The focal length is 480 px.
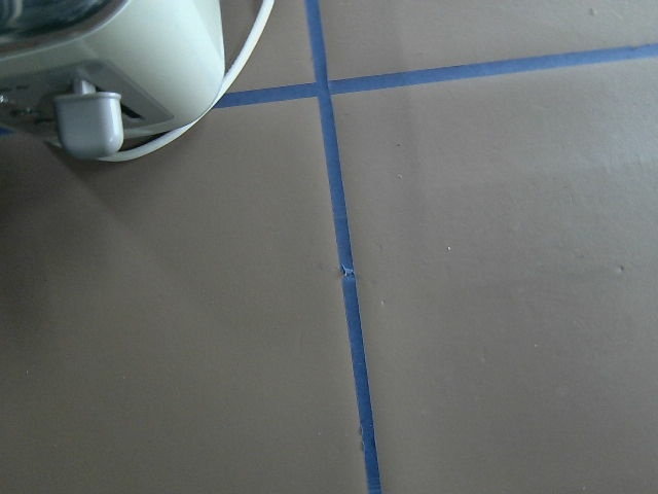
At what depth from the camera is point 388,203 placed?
1.141ft

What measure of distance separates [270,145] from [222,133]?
1.38 inches

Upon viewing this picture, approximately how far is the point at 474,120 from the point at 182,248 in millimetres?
230

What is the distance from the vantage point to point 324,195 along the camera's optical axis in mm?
345

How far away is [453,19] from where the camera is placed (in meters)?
0.34

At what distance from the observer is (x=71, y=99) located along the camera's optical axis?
7.96 inches

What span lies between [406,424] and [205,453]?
0.15m

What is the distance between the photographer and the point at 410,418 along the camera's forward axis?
1.161 feet

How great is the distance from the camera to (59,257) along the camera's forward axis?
337 millimetres

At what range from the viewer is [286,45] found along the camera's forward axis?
340 millimetres

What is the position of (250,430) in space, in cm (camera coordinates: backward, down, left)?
(-34.8, 13.2, 5.8)

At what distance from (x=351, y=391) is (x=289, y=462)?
6.9cm

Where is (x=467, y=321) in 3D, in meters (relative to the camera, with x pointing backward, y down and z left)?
(-0.354, 0.053, -0.102)

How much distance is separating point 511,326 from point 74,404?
1.058ft

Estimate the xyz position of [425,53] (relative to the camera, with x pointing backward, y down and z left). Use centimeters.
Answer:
(-34.5, -14.2, -6.9)

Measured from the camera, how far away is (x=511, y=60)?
348 mm

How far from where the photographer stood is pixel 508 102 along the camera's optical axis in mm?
349

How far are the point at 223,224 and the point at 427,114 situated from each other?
16.7cm
